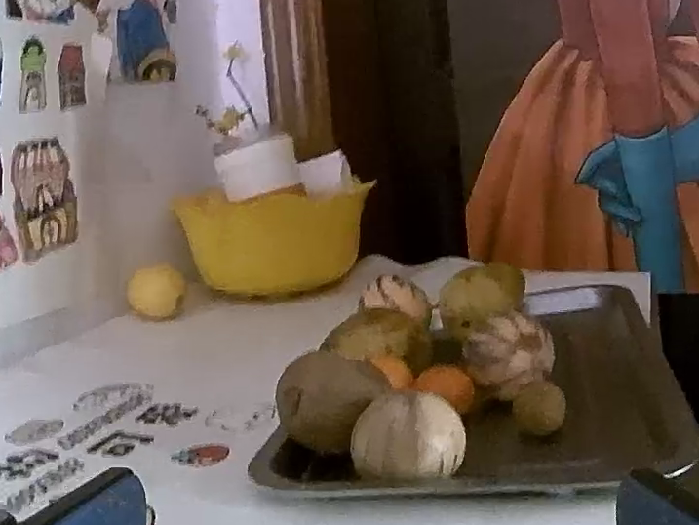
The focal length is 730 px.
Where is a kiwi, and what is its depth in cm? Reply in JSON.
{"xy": [326, 391], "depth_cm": 34.0}
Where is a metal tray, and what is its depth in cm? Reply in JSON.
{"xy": [629, 418], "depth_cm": 35.9}
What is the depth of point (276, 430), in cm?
36.9
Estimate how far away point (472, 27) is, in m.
0.950
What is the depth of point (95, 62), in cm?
64.2
